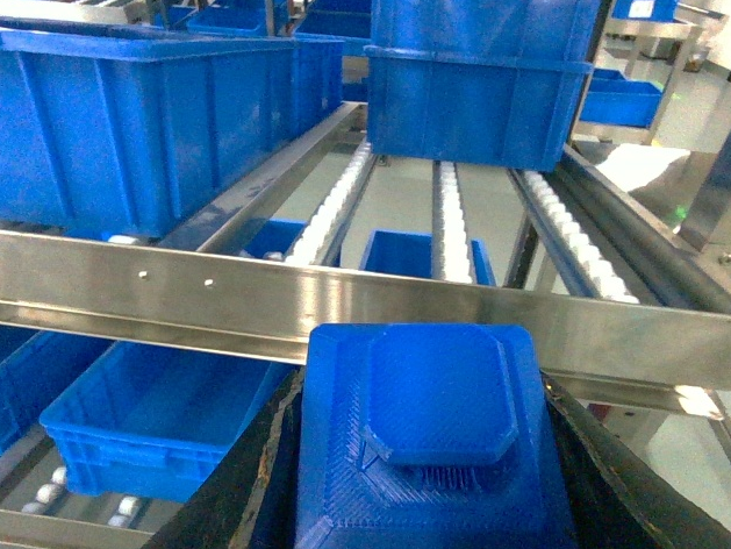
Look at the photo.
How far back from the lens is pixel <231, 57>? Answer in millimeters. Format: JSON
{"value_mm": 551}
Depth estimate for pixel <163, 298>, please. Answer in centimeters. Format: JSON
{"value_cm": 40.6}
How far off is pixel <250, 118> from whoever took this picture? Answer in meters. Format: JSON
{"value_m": 0.645}
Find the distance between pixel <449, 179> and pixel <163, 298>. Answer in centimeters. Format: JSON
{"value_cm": 46.6}
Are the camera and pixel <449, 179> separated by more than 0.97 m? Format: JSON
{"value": false}
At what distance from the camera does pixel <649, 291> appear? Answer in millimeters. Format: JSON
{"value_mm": 467}
